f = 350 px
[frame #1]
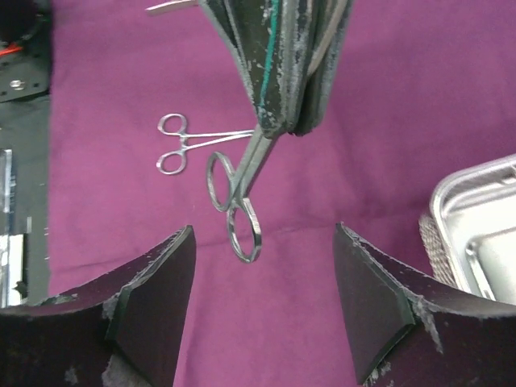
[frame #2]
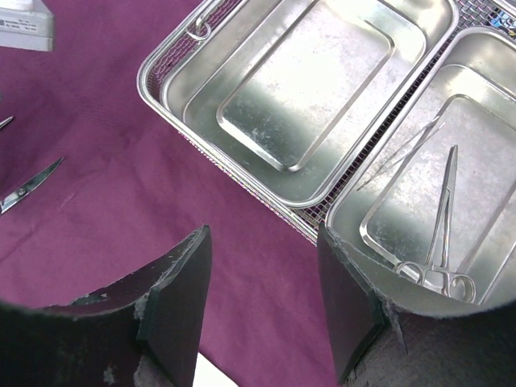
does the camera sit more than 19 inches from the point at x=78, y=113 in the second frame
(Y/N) N
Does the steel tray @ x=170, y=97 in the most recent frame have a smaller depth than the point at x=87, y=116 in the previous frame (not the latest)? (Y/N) Y
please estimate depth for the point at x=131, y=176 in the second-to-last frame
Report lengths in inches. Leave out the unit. 13.9
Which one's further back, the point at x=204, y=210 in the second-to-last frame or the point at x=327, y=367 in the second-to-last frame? point at x=204, y=210 in the second-to-last frame
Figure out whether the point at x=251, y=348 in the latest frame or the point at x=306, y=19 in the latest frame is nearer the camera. point at x=251, y=348 in the latest frame
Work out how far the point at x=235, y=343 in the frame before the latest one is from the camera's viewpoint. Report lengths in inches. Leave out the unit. 11.6
